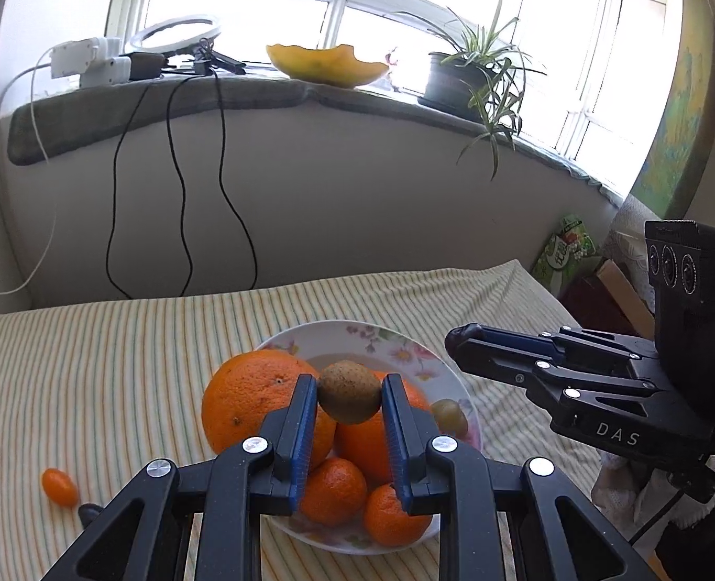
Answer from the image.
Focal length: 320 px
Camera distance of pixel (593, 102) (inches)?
~55 inches
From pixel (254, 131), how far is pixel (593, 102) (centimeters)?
~221 centimeters
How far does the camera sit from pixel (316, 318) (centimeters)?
~31 centimeters
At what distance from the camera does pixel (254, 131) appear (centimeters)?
~36 centimeters
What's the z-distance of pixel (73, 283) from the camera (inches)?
~13 inches
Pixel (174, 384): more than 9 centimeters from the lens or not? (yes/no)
Yes
